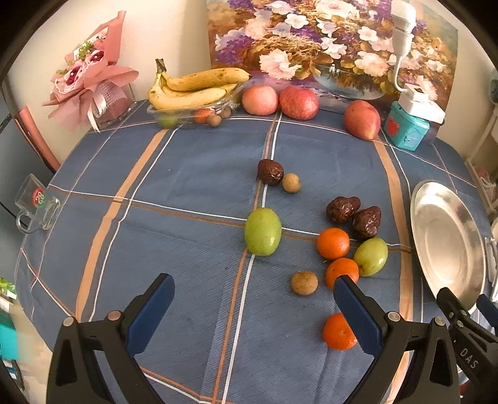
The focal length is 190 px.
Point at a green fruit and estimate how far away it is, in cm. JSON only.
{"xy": [263, 226], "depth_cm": 19.0}
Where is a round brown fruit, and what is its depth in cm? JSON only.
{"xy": [303, 282], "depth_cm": 17.2}
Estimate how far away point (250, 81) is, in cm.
34.5
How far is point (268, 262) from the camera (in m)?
0.204
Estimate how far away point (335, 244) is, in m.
0.183
